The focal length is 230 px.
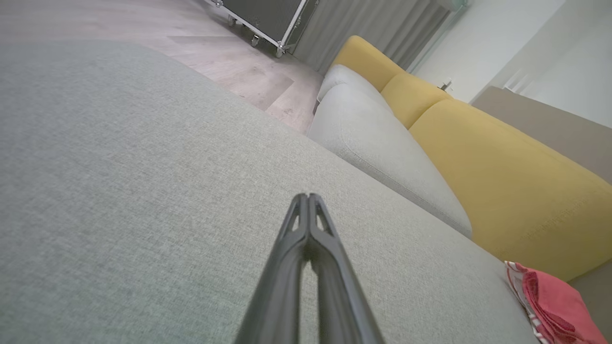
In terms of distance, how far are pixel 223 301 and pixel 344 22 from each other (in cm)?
373.5

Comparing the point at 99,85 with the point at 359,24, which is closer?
the point at 99,85

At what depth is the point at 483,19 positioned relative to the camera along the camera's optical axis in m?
2.119

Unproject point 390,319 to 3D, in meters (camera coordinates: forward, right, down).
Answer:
(0.197, 0.073, 0.118)

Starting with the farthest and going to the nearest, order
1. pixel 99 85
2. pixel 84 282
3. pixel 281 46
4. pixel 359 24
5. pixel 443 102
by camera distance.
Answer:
pixel 359 24 → pixel 281 46 → pixel 443 102 → pixel 99 85 → pixel 84 282

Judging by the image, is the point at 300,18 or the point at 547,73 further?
the point at 300,18

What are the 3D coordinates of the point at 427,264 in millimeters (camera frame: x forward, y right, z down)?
(290, 154, 104)

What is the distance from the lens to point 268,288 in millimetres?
60

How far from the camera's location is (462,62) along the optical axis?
2056mm

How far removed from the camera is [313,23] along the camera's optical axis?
10.258 ft

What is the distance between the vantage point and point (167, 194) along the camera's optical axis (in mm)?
168

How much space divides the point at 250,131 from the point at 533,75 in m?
2.166

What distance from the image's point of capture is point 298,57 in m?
3.355

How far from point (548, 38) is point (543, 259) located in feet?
5.432

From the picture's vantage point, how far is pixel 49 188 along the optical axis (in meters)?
0.131

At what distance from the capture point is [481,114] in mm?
1150

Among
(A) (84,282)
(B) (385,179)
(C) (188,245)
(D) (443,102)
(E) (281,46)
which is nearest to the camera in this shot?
(A) (84,282)

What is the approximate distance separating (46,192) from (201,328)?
120 mm

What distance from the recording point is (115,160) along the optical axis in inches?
6.54

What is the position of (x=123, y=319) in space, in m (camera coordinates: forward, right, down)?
(0.110, -0.090, 0.068)

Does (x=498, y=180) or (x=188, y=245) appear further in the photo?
(x=498, y=180)

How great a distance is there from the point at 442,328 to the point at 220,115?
338 millimetres

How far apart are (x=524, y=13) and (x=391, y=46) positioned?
174.0 cm
